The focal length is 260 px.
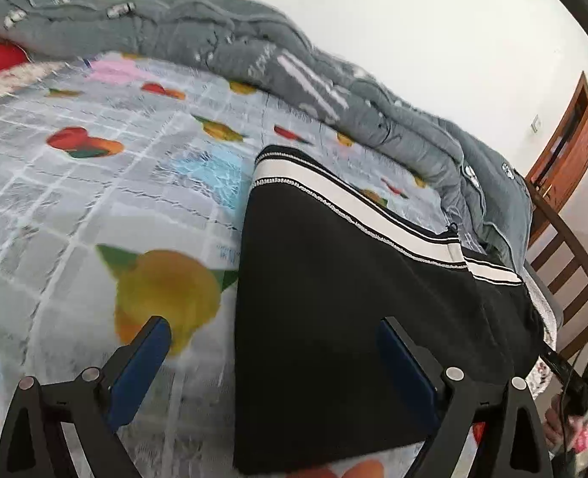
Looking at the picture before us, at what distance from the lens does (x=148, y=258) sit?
0.131m

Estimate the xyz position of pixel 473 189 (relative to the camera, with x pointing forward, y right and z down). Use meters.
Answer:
(0.651, 0.546, -0.150)

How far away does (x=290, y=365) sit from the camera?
0.380ft

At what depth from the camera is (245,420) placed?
3.77 inches

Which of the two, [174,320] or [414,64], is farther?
[414,64]

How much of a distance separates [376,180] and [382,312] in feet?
1.269

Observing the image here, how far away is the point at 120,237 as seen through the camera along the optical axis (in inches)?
5.09

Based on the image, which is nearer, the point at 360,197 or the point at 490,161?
the point at 360,197

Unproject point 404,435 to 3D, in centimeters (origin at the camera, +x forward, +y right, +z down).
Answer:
(11.1, 6.7, 11.3)

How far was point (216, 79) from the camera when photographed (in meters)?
0.435

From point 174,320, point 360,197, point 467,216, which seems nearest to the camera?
point 174,320

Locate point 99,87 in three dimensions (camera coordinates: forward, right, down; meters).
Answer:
(0.260, -0.281, -0.230)

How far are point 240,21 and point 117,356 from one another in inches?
25.15

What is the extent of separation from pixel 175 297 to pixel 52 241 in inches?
3.26

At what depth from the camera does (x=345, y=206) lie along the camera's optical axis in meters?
0.229

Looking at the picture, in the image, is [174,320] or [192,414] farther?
[174,320]

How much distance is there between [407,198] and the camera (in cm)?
53.7

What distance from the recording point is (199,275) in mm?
141

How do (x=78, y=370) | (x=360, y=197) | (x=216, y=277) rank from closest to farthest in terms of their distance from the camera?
(x=78, y=370) < (x=216, y=277) < (x=360, y=197)

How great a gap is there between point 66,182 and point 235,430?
189mm

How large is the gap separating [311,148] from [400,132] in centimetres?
27.4

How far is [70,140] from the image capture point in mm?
161

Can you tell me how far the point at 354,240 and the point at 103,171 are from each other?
0.204m
